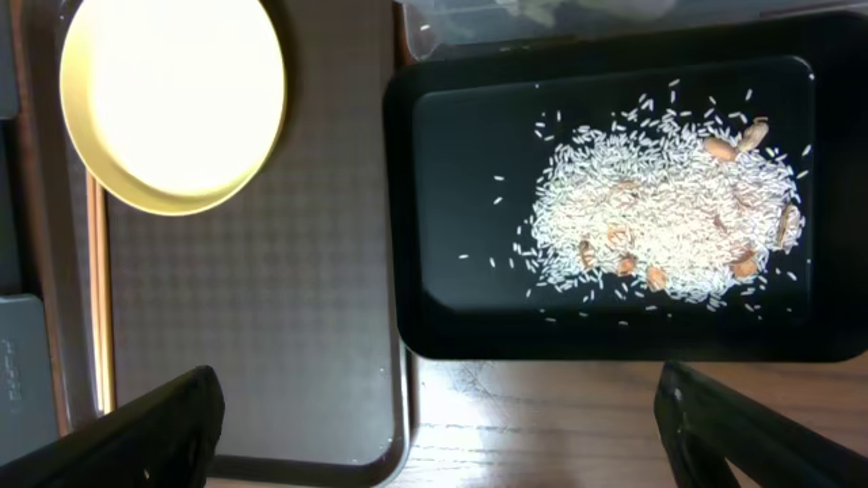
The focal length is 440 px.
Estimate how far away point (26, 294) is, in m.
0.374
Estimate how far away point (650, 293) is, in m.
0.289
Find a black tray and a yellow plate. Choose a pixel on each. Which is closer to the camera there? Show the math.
Black tray: at (465, 106), depth ≈ 30.0 cm
Yellow plate: at (172, 75), depth ≈ 33.0 cm
Compare the depths: 30.0 < 33.0
Answer: black tray
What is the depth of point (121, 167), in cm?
34.5
